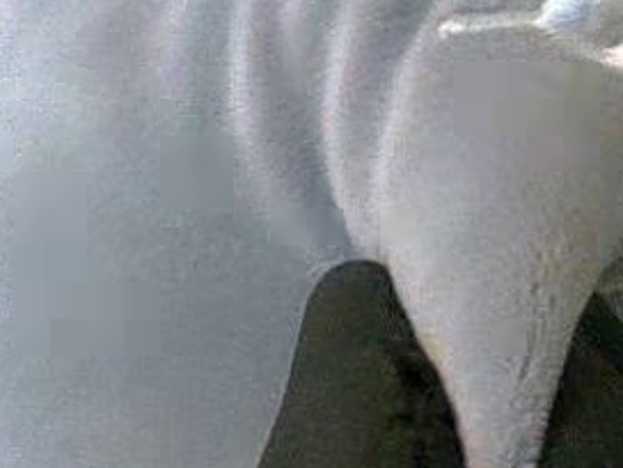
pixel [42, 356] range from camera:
111 millimeters
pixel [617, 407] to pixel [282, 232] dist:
52 millimeters
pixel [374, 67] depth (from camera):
104 millimeters
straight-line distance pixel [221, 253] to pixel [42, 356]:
24 millimeters
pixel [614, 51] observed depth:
89 millimeters
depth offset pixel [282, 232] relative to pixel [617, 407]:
44 millimeters
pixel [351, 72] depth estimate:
107 millimeters
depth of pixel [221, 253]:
111 millimeters
